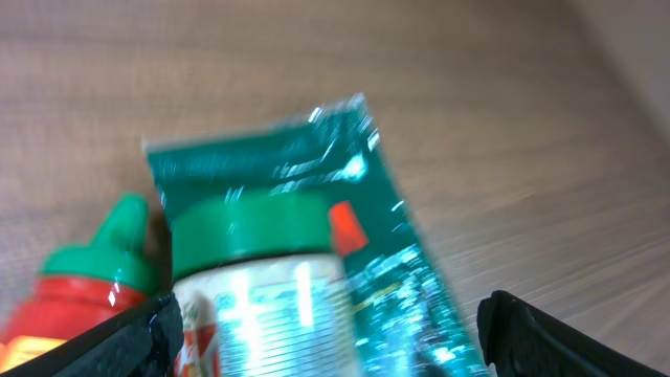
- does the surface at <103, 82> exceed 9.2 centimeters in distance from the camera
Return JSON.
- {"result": true}
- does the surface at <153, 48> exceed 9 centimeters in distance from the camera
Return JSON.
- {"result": true}
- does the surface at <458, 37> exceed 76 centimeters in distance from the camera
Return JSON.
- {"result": false}
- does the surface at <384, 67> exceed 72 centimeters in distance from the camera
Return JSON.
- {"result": false}
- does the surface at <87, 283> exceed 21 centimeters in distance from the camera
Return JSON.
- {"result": false}
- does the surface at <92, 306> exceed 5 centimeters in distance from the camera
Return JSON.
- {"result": true}
